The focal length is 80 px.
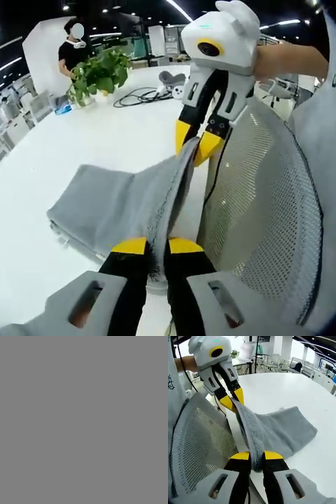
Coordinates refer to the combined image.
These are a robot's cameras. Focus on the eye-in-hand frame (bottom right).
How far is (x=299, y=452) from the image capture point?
0.223 meters

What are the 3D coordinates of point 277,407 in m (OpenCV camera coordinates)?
(0.126, -0.060, 0.368)

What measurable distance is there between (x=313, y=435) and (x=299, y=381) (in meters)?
0.668

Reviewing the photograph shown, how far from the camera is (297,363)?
1891 millimetres

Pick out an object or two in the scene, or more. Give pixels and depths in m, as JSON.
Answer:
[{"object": "towel", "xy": [280, 430], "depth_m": 0.261}]

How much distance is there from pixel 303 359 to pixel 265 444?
6.326 meters

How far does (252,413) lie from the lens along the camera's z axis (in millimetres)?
156

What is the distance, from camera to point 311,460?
0.194 meters

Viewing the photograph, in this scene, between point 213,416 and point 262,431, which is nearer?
point 262,431

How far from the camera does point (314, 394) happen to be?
1.620 ft

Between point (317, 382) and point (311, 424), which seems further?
point (317, 382)

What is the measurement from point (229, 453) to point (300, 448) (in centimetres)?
23.9

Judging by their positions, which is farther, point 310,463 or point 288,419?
point 288,419

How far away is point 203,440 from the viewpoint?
17.6cm

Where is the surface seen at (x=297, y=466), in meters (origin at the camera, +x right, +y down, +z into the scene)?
(0.142, 0.151, 0.193)

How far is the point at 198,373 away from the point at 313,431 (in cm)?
41.4

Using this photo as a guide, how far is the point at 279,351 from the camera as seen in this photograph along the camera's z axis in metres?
2.808

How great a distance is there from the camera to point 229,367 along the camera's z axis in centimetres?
15.0
